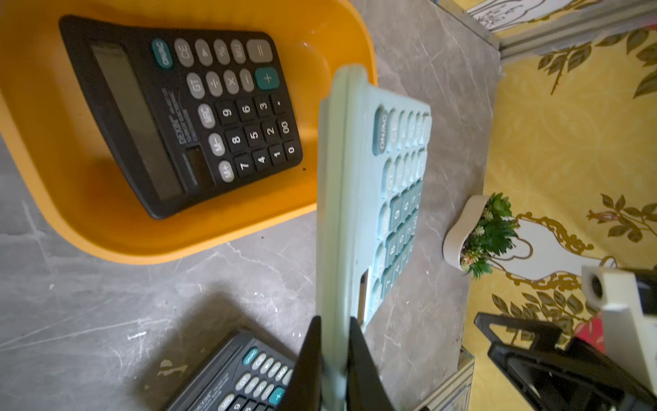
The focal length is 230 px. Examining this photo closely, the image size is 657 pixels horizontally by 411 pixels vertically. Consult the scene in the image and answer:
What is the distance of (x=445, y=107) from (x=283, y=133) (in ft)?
1.05

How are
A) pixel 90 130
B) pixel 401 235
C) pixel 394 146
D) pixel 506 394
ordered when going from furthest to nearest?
1. pixel 506 394
2. pixel 90 130
3. pixel 401 235
4. pixel 394 146

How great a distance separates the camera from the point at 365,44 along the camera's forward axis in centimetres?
21.4

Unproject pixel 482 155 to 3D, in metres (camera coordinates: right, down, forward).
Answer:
(0.335, -0.091, 0.502)

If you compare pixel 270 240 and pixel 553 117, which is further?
pixel 553 117

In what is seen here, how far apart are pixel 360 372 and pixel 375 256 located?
0.156 ft

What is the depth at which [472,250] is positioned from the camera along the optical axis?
42.0 cm

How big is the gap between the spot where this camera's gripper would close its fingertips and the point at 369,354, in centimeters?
2.7

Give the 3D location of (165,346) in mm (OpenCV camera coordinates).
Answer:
(-153, 128, 214)

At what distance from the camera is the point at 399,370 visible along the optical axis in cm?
43.6

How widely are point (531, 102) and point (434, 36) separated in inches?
12.46

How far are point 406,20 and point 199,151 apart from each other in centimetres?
32.9

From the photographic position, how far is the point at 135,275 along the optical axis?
19.4cm

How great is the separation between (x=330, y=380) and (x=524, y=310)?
0.68m

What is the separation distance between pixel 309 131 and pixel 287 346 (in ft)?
0.82

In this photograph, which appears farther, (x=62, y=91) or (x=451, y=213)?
(x=451, y=213)

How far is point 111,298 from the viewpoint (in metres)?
0.19

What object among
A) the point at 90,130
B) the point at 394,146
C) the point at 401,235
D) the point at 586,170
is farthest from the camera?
the point at 586,170

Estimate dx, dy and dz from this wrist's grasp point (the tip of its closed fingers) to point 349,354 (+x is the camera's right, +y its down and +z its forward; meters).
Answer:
(0.006, -0.004, -0.021)

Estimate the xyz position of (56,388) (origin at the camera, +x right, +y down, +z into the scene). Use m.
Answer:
(-0.210, 0.136, 0.177)

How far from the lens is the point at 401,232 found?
136mm

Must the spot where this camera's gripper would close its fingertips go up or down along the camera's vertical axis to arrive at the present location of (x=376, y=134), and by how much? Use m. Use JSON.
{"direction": "up", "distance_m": 0.073}

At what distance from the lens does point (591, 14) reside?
16.25 inches

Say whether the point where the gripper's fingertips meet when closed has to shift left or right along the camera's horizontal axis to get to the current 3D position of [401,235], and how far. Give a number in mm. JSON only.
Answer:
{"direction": "right", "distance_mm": 43}

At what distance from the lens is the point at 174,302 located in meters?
0.21

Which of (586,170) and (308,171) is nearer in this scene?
(308,171)

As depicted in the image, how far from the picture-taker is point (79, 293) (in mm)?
176
